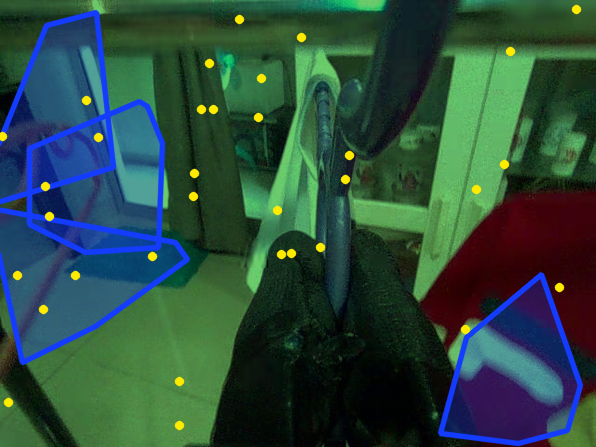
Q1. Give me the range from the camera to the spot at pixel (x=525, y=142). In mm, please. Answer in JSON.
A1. {"result_mm": 705}

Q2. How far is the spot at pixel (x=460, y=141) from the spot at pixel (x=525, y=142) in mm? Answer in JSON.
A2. {"result_mm": 134}

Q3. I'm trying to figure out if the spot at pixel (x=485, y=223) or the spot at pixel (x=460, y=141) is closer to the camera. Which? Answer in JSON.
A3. {"result": "spot at pixel (x=485, y=223)"}

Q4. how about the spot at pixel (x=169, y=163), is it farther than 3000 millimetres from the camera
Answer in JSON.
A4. {"result": false}

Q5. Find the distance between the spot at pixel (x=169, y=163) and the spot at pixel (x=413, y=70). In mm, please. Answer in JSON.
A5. {"result_mm": 1270}

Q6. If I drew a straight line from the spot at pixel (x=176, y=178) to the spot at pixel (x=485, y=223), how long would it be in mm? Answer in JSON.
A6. {"result_mm": 1151}

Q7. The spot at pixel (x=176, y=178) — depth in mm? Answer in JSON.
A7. {"result_mm": 1256}

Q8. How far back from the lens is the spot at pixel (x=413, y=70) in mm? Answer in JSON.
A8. {"result_mm": 62}

